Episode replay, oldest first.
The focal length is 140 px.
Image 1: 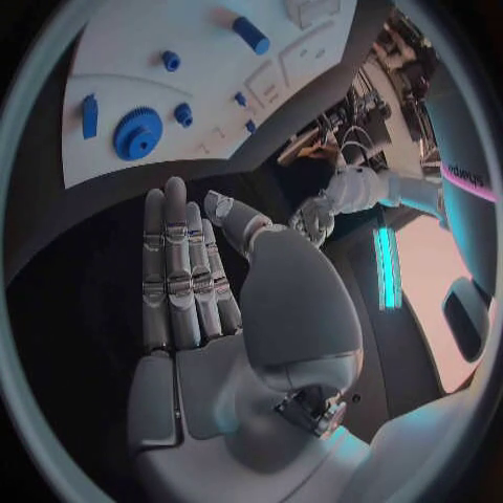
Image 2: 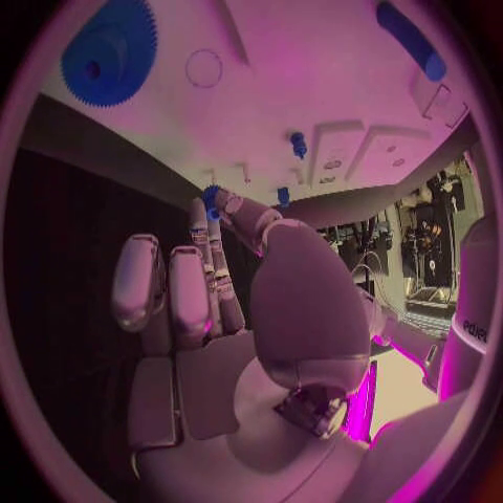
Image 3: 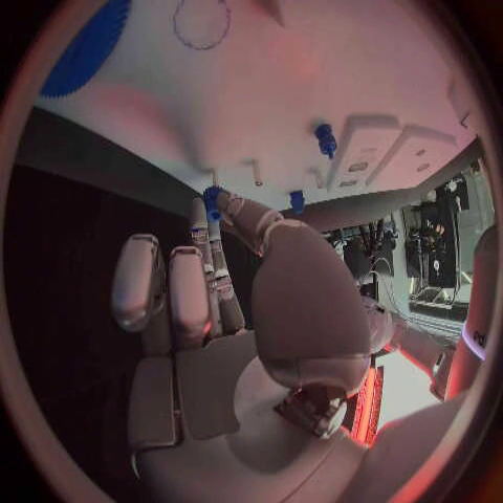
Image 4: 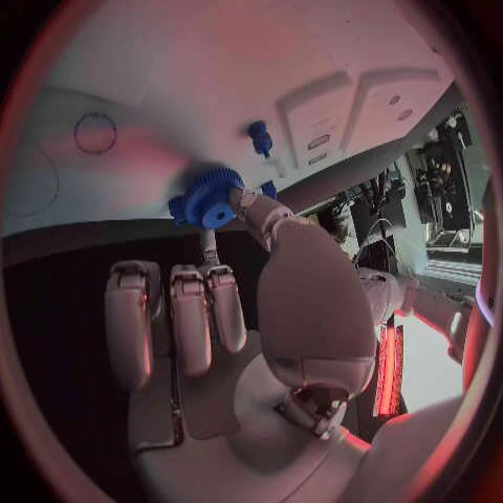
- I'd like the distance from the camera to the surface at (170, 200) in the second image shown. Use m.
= 0.208
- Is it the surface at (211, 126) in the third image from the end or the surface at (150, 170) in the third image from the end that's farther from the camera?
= surface at (150, 170) in the third image from the end
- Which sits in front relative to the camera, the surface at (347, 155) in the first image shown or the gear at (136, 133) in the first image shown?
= gear at (136, 133) in the first image shown
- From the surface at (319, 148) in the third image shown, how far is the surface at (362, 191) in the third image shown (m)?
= 0.150
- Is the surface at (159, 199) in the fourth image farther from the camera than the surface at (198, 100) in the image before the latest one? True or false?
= true
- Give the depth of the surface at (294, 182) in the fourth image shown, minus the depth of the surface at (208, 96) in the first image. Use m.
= 0.070
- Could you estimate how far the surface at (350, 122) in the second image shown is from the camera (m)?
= 0.095
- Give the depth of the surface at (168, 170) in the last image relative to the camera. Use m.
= 0.092
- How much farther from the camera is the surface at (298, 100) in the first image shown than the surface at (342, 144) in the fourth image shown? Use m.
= 0.162
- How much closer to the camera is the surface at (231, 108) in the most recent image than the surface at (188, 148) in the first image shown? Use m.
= 0.154
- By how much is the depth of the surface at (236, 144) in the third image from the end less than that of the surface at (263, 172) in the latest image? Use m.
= 0.029
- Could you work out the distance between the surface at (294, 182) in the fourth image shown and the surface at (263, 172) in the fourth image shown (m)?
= 0.086
